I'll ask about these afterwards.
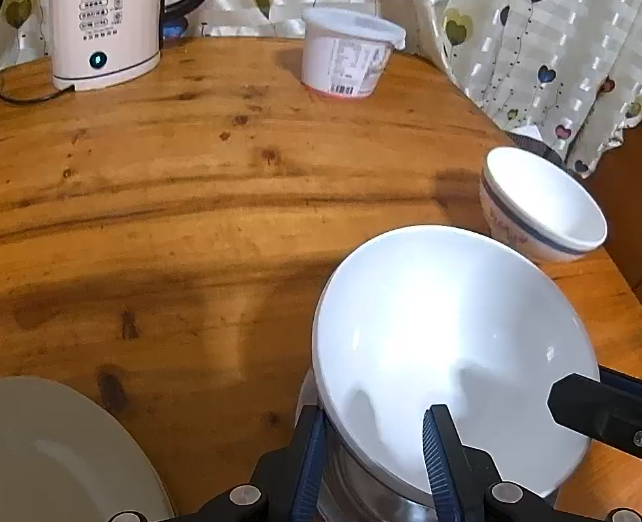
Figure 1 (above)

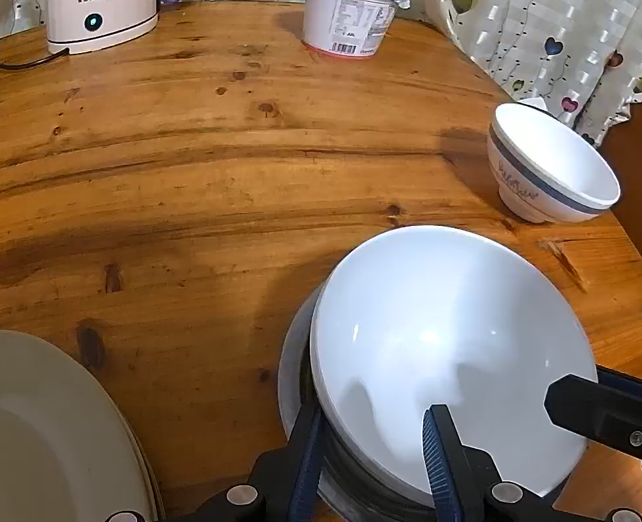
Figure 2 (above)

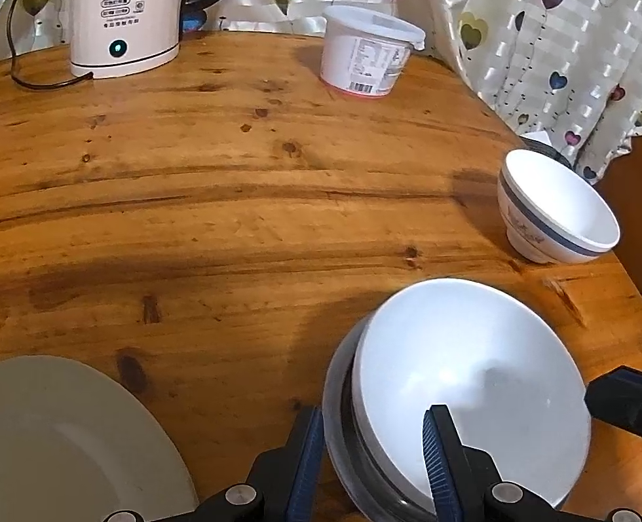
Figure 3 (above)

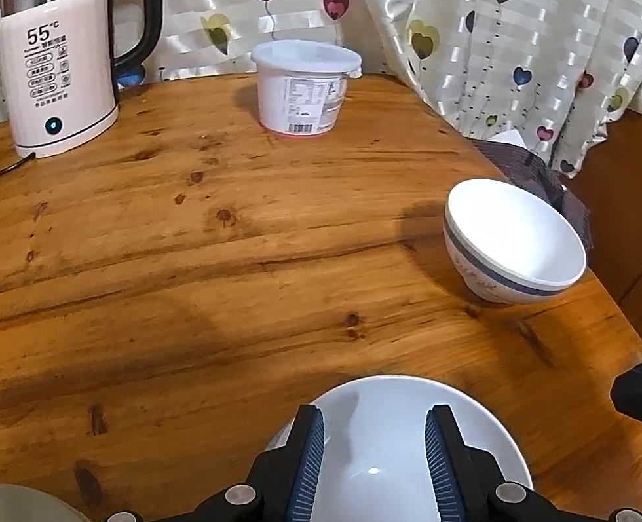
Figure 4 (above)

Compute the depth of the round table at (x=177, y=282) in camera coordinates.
27.1cm

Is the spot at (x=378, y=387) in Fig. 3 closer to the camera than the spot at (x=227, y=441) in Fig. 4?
yes

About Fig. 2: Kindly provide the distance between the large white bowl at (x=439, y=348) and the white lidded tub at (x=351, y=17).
35.4cm

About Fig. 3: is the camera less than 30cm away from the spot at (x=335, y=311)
yes

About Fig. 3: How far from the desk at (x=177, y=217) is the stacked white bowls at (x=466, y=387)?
20.6cm

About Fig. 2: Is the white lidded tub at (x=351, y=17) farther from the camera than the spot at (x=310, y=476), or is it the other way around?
the white lidded tub at (x=351, y=17)

